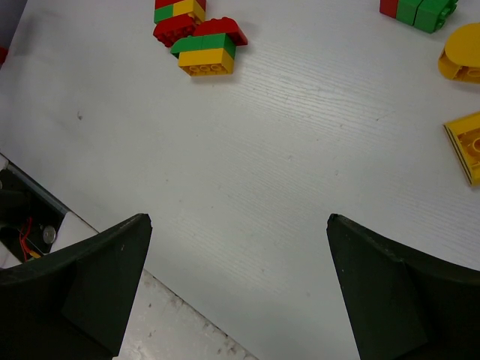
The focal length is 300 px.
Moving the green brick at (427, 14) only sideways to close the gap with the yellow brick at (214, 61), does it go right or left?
Left

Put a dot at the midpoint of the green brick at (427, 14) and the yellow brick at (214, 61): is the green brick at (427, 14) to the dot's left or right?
Right

